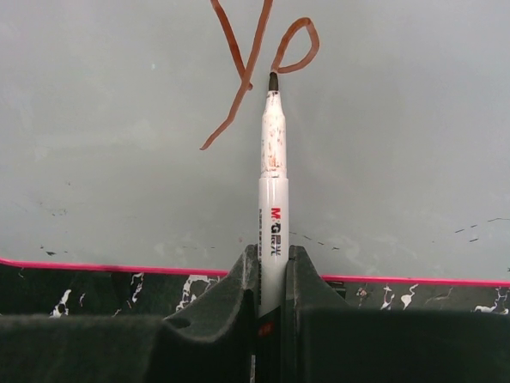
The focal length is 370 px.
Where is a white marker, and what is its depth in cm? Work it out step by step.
Location: (273, 244)
Edges: (273, 72), (273, 309)
Apparent size = 309 - 72 = 237 px
Physical size: about 7.7 cm
Depth = focal length * physical size / apparent size = 370 * 7.7 / 237 = 12.0 cm
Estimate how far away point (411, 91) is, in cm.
13.2
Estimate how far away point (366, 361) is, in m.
0.031
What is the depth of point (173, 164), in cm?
16.4
